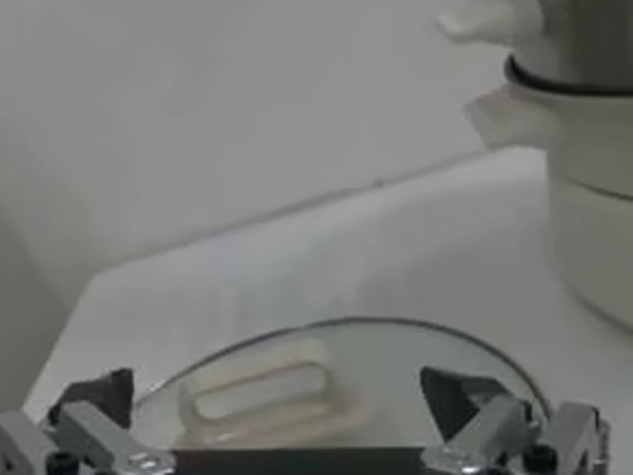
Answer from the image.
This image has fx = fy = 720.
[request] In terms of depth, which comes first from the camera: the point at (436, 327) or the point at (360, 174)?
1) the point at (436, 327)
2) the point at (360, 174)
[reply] 1
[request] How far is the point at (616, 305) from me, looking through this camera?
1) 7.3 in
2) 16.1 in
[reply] 2
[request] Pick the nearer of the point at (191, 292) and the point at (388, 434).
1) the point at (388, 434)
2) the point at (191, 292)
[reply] 1
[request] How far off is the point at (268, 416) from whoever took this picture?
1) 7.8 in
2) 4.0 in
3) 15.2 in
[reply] 3
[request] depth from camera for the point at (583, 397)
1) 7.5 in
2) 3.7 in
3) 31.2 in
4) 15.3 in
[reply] 4
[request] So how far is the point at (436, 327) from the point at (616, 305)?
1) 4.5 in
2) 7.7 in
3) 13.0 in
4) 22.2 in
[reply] 1
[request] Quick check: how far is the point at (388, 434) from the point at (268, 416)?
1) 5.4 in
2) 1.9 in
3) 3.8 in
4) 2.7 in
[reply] 4
